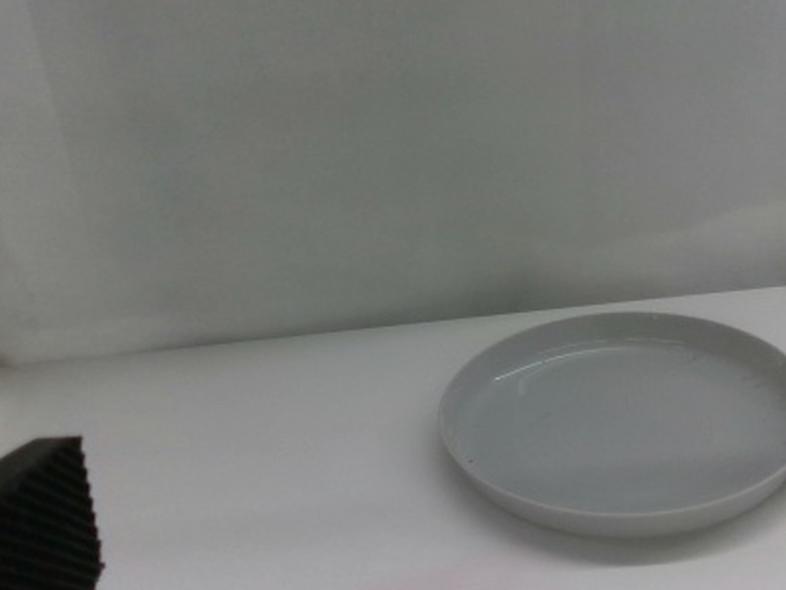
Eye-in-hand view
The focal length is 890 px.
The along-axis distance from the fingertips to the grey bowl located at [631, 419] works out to 30.4 centimeters.
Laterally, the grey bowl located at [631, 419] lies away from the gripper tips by 9.6 centimeters right.
